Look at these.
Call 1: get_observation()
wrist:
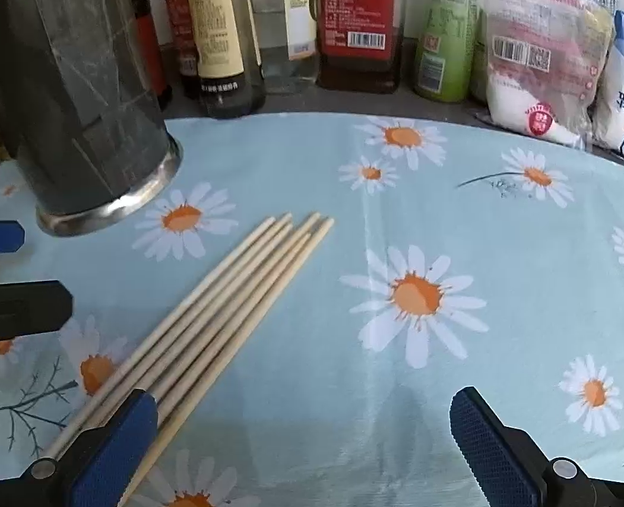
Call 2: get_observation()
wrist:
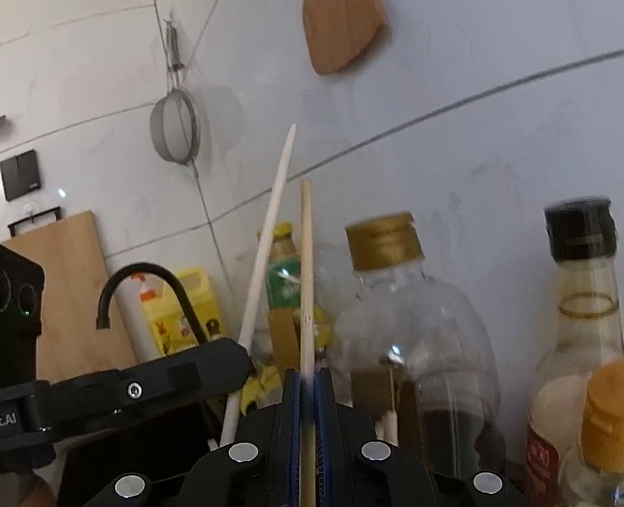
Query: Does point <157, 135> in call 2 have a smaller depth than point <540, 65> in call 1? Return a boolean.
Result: False
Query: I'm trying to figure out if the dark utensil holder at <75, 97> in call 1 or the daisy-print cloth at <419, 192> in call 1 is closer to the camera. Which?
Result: dark utensil holder
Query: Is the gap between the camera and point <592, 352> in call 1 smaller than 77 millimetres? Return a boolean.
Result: False
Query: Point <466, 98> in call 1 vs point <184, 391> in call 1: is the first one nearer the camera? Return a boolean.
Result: False
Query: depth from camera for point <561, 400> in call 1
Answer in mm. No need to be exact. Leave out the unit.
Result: 125
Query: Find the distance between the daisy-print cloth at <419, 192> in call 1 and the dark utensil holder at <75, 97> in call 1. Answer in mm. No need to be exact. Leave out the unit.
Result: 199
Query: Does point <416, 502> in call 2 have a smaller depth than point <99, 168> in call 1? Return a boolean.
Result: True
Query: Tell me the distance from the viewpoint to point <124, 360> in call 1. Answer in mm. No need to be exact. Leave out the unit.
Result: 142
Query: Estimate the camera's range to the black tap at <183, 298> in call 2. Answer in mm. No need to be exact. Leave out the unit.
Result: 574
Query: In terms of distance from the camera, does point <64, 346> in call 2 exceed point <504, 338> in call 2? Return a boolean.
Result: True
